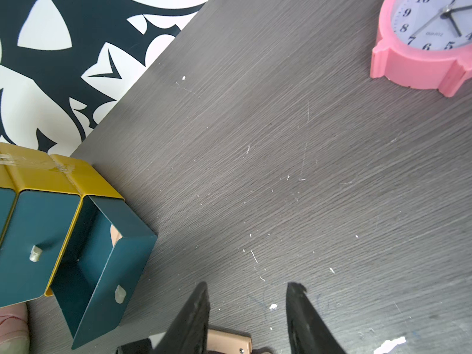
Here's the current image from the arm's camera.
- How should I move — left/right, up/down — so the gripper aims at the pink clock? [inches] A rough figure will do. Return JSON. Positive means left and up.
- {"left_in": -6, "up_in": 4}
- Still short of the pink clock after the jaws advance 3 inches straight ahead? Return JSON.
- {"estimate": true}
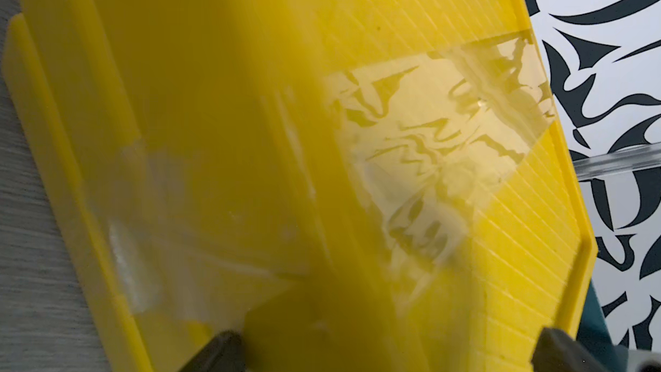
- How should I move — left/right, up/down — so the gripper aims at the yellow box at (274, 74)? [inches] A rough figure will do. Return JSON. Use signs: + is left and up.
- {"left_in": 1, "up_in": 3}
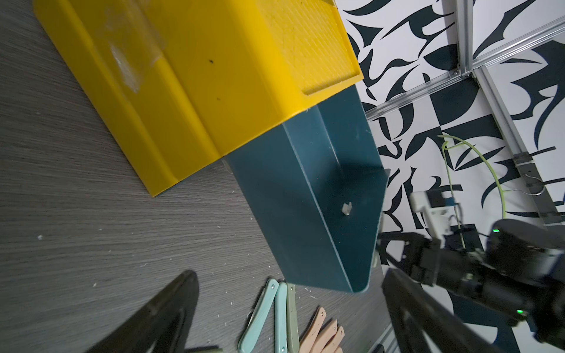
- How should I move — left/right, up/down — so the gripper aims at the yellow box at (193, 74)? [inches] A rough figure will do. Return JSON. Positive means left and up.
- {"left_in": 2, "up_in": 3}
